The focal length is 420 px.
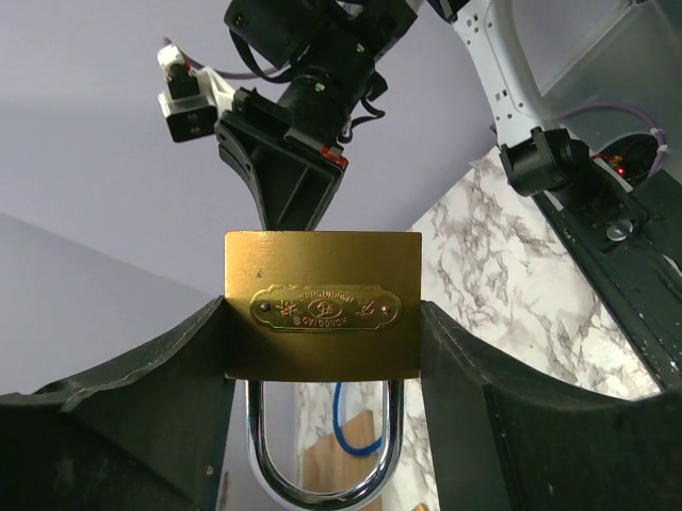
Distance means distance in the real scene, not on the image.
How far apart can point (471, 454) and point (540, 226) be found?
0.631 m

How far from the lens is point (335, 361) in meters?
0.137

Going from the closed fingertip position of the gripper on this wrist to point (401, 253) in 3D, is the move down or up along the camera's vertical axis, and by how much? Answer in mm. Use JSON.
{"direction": "up", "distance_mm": 21}

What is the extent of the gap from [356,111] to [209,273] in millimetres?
702

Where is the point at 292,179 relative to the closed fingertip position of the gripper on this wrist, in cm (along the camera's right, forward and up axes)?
(-3.1, 15.9, 7.9)

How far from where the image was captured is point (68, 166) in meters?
0.811

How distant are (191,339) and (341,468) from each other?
0.753m

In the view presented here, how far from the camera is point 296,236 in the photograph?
13.7cm

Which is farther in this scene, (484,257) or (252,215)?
(252,215)

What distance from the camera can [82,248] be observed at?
942 mm

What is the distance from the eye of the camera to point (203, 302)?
3.465 ft

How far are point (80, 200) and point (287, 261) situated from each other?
91.4 centimetres

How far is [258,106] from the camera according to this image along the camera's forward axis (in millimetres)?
296

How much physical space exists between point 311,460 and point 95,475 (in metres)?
0.876

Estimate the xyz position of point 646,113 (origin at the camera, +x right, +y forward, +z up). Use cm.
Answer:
(42.0, 57.3, 20.5)

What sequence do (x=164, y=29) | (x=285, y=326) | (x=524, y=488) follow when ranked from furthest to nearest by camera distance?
(x=164, y=29) → (x=285, y=326) → (x=524, y=488)

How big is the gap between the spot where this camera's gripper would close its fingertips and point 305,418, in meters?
0.894

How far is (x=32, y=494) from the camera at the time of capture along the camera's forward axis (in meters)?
0.056

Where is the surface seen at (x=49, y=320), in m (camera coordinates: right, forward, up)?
(-0.566, 0.795, -0.116)

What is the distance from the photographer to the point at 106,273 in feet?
3.076

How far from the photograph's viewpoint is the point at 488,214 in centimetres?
75.4

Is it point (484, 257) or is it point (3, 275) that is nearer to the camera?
point (484, 257)

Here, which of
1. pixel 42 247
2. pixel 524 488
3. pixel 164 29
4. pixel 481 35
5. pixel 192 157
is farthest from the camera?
pixel 42 247

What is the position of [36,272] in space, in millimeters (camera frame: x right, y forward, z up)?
(-625, 839, -23)

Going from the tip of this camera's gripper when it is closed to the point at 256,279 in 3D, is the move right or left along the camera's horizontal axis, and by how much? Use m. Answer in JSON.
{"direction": "left", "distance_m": 0.022}

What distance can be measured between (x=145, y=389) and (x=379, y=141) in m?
0.820

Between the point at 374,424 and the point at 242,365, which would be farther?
the point at 374,424
